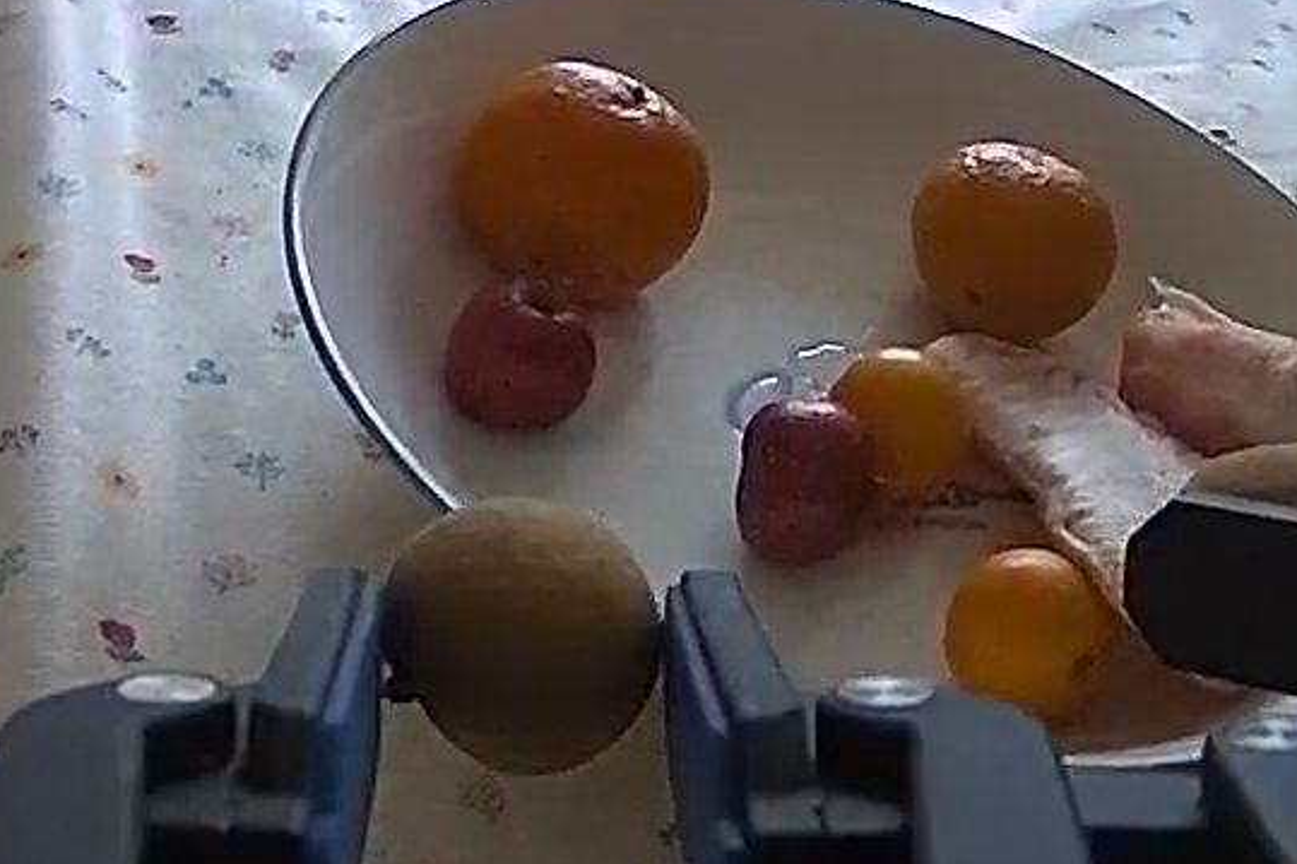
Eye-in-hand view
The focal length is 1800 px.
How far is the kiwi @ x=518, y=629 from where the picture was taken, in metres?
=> Maybe 0.146 metres.
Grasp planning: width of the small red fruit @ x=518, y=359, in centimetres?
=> Something like 2.4 centimetres.
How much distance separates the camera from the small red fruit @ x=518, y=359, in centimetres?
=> Roughly 28.6 centimetres from the viewpoint.
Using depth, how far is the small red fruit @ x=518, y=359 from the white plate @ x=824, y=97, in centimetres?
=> Straight line: 11.4 centimetres.
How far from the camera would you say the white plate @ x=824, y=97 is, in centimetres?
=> It's roughly 37.0 centimetres from the lens.
